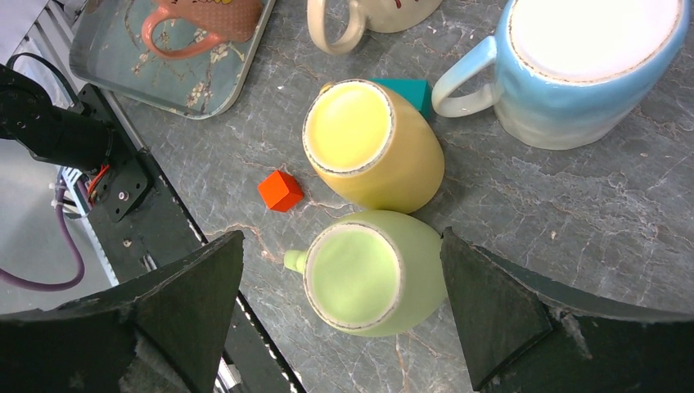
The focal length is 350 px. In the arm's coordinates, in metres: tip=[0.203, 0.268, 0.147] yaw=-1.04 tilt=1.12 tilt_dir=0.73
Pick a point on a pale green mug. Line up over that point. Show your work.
Pale green mug: at (369, 264)
Spot straight below the gripper: (369, 242)
Offset right in the picture ≈ 0.000 m
Offset up in the picture ≈ -0.010 m
Picture right, in the arm's axes = (cos(yaw), sin(yaw)) = (cos(-1.04), sin(-1.04)) = (0.506, -0.862)
Picture up, in the arm's axes = (-sin(yaw), cos(yaw)) = (0.862, 0.506)
Move = offset right × picture right + offset up × picture up = 0.000 × (0.506, -0.862) + (-0.010) × (0.862, 0.506) = (-0.009, -0.005) m
Target = tip + move = (0.203, 0.268) + (-0.009, -0.005) = (0.194, 0.263) m
Distance to move = √((-0.009)² + (-0.005)²) = 0.010 m
Lined up before the move (within 0.02 m)? 0.010 < 0.02, so yes
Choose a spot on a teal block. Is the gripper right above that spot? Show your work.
Teal block: at (412, 89)
Spot straight below the gripper: (369, 242)
Offset right in the picture ≈ 0.012 m
Offset up in the picture ≈ 0.121 m
Picture right, in the arm's axes = (cos(yaw), sin(yaw)) = (cos(-1.04), sin(-1.04)) = (0.506, -0.862)
Picture up, in the arm's axes = (-sin(yaw), cos(yaw)) = (0.862, 0.506)
Move = offset right × picture right + offset up × picture up = 0.012 × (0.506, -0.862) + 0.121 × (0.862, 0.506) = (0.110, 0.051) m
Target = tip + move = (0.203, 0.268) + (0.110, 0.051) = (0.313, 0.319) m
Distance to move = √(0.110² + 0.051²) = 0.121 m
Lined up (within 0.02 m)? 0.121 ≥ 0.02, so no
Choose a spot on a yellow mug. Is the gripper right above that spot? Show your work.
Yellow mug: at (371, 147)
Spot straight below the gripper: (369, 242)
Offset right in the picture ≈ 0.002 m
Offset up in the picture ≈ 0.051 m
Picture right, in the arm's axes = (cos(yaw), sin(yaw)) = (cos(-1.04), sin(-1.04)) = (0.506, -0.862)
Picture up, in the arm's axes = (-sin(yaw), cos(yaw)) = (0.862, 0.506)
Move = offset right × picture right + offset up × picture up = 0.002 × (0.506, -0.862) + 0.051 × (0.862, 0.506) = (0.045, 0.024) m
Target = tip + move = (0.203, 0.268) + (0.045, 0.024) = (0.248, 0.292) m
Distance to move = √(0.045² + 0.024²) = 0.051 m
Lined up (within 0.02 m)? 0.051 ≥ 0.02, so no
